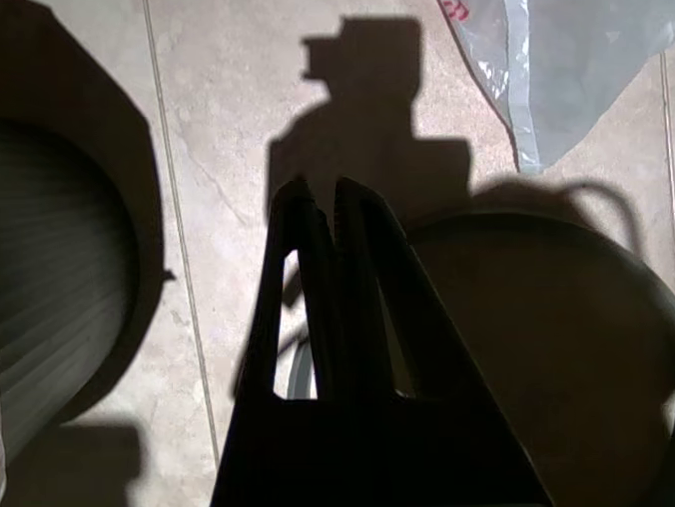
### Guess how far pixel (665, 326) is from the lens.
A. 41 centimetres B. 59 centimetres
A

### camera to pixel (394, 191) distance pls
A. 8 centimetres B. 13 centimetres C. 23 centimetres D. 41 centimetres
D

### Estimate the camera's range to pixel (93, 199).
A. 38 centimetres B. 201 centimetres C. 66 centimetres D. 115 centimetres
A

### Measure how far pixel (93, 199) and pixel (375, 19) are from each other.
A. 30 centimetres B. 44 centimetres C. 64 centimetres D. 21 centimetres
D

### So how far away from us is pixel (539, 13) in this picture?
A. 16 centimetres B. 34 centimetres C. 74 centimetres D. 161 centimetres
B

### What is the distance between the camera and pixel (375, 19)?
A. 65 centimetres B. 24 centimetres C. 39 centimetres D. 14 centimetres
C

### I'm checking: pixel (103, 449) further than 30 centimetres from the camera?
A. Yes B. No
A

